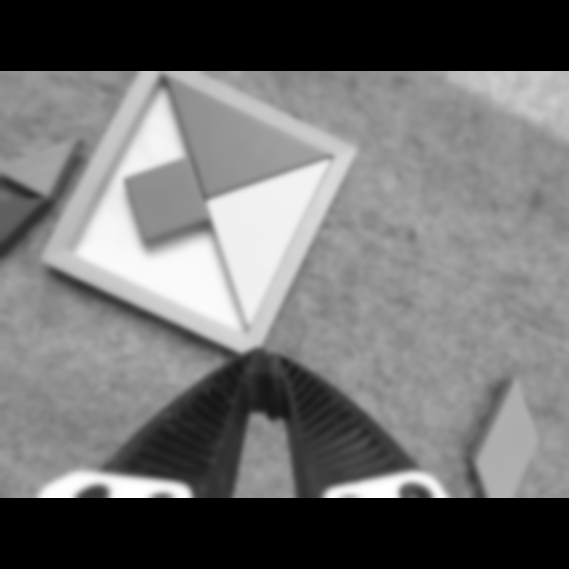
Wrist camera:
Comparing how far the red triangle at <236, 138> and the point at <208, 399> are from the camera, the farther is the red triangle at <236, 138>.
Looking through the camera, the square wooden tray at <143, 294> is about twenty centimetres away.
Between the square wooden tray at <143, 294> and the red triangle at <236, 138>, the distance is nine centimetres.
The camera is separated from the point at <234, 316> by twenty-one centimetres.
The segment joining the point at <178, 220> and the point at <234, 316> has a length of six centimetres.
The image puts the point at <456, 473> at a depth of twenty-one centimetres.
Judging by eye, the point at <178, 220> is twenty centimetres from the camera.
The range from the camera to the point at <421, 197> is twenty-two centimetres.
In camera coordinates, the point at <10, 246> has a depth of twenty-one centimetres.
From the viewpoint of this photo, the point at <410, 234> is twenty-two centimetres away.
